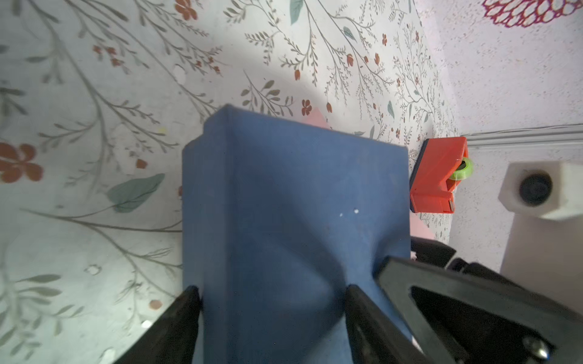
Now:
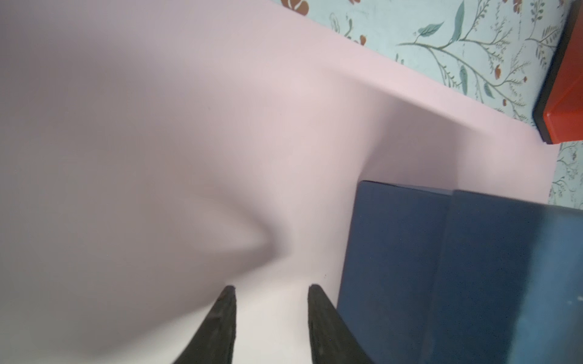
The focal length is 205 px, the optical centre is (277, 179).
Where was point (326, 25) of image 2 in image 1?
[324, 121]
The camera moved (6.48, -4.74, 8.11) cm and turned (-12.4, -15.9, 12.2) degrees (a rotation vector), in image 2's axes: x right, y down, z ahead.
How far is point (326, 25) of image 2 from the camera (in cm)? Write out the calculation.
Same point in image 1: (324, 121)
Lens distortion: small, but non-square pixels can throw off triangulation
Estimated depth: about 10.4 cm
